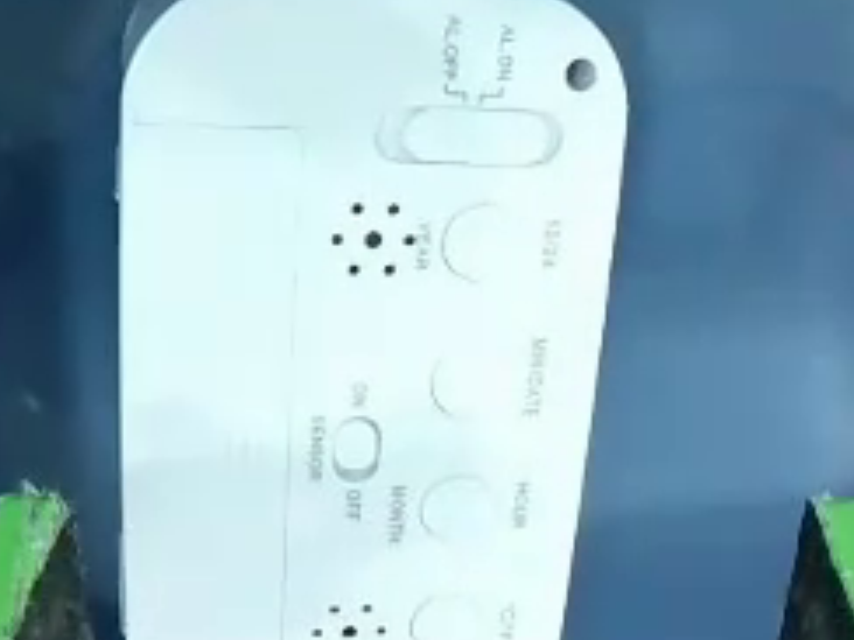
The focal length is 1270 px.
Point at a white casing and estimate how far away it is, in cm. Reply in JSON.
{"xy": [372, 169], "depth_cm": 16.7}
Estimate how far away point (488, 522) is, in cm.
18.4
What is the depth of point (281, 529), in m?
0.179
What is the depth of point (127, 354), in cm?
16.8
